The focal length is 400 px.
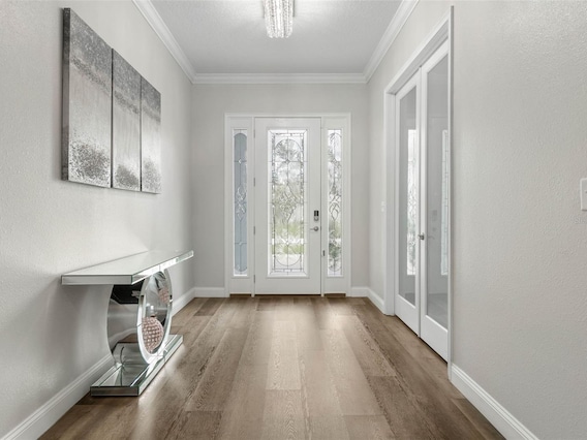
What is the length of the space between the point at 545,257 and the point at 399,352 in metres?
1.62

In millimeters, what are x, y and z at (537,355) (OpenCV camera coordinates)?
(1006, 560, 1670)

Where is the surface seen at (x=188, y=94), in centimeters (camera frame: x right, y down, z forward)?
(-127, -152, 476)

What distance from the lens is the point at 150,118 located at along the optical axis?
10.9 feet

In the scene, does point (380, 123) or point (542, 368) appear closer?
point (542, 368)

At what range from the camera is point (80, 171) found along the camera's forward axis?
7.02 feet

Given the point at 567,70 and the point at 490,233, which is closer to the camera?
the point at 567,70

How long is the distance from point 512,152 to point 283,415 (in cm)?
171

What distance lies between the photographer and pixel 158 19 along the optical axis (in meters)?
3.46

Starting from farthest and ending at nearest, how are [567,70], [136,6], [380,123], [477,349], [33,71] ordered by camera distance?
[380,123]
[136,6]
[477,349]
[33,71]
[567,70]

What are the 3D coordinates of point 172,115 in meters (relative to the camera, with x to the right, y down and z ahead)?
(-1.27, -1.09, 4.09)

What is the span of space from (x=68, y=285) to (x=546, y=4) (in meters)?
2.56

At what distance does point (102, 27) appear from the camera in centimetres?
249

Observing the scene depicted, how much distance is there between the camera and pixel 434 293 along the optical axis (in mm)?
3027

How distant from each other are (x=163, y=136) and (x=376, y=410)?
301cm

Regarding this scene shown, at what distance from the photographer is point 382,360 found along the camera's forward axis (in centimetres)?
283

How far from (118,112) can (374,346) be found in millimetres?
2561

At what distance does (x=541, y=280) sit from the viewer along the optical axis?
1.65 m

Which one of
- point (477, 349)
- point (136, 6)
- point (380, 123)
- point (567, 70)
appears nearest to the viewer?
point (567, 70)

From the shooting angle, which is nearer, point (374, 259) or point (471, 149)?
point (471, 149)

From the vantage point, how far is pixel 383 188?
4.21 m

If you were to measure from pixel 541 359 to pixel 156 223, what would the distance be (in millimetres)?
3008

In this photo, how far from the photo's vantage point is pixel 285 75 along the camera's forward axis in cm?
486
